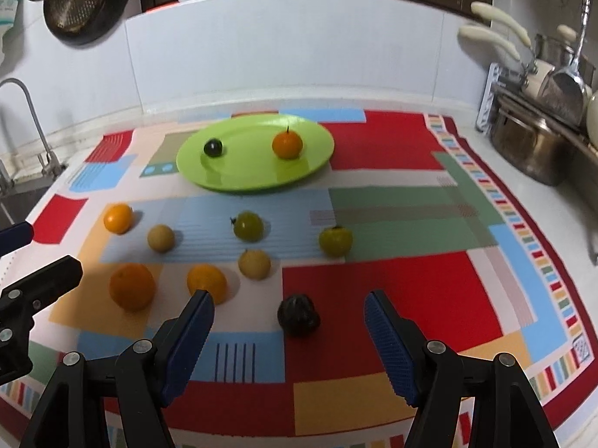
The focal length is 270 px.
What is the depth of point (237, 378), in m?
0.157
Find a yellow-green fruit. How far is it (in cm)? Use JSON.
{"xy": [255, 262], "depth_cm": 20.6}
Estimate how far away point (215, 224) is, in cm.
27.0
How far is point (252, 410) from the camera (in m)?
0.140
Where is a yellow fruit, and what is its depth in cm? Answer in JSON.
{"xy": [206, 277], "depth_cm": 18.9}
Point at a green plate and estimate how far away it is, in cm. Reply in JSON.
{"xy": [247, 164], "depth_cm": 34.6}
